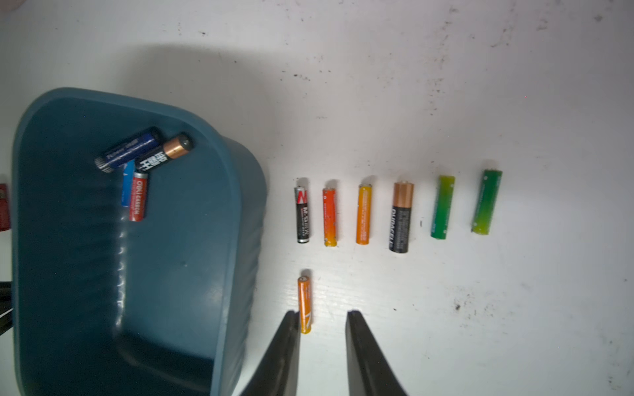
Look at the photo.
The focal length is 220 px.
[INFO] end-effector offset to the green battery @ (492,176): 11.8 cm right, 3.2 cm up, 8.0 cm forward
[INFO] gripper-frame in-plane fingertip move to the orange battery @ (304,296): 1.0 cm left, 6.0 cm down
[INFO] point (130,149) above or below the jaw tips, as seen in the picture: above
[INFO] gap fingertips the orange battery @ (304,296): 9.0 cm
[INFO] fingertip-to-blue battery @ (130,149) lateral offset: 15.4 cm left
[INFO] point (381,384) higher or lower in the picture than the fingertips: lower
